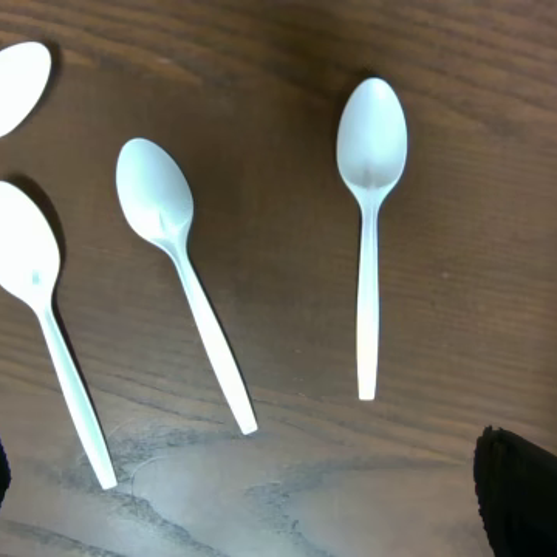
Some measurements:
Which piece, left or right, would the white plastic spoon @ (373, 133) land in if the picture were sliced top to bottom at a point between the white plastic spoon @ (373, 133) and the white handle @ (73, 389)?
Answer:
Right
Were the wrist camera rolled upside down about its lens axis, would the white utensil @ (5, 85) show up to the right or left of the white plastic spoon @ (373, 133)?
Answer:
Right
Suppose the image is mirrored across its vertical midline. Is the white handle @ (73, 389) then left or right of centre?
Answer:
Right
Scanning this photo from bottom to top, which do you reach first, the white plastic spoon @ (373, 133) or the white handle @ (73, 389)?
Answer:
The white handle
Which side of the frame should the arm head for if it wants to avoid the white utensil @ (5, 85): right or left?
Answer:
Right
